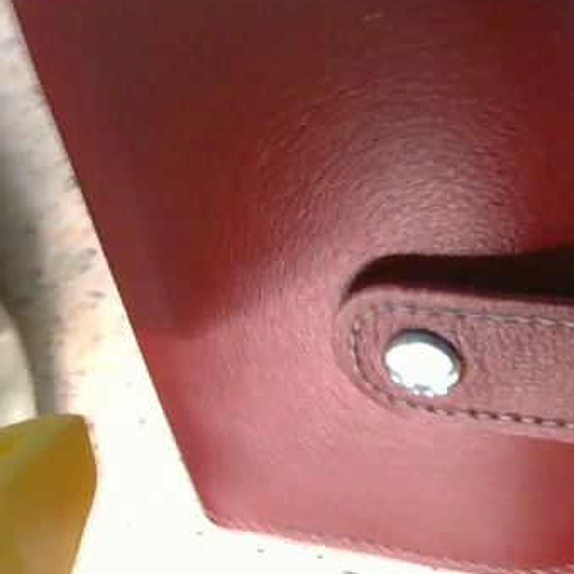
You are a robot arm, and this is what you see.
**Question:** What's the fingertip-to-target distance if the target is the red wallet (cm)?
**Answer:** 4.1

